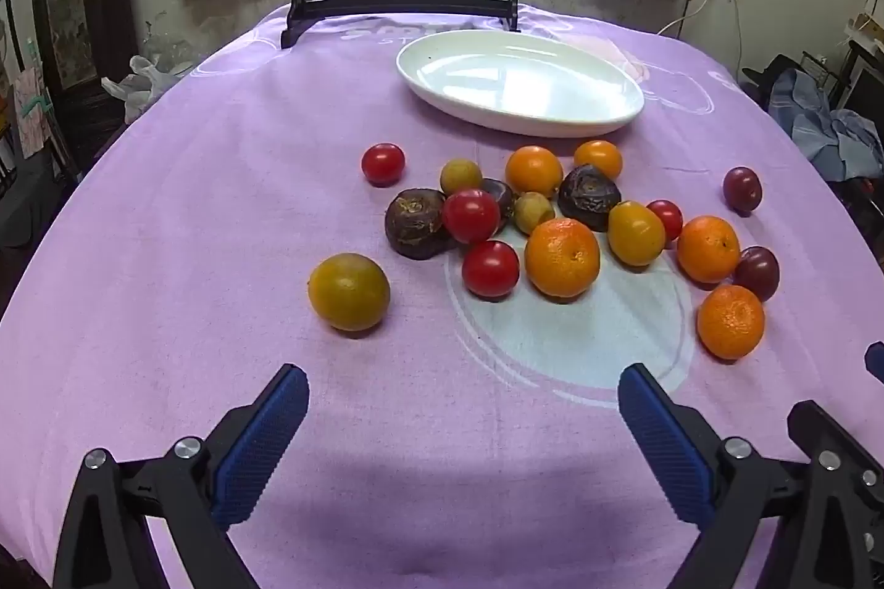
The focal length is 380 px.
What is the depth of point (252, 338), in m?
0.178
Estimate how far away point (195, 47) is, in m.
0.980
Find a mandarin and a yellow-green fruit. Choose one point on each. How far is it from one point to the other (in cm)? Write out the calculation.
Mandarin: at (562, 257), depth ≈ 19.2 cm
Yellow-green fruit: at (348, 291), depth ≈ 16.8 cm
Offset in the image plane ≈ 10.5 cm
Depth offset = 19.2 − 16.8 = 2.4 cm
Distance = √(offset in the image plane² + depth offset²) = √(10.5² + 2.4²) = 10.8 cm
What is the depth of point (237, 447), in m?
0.067
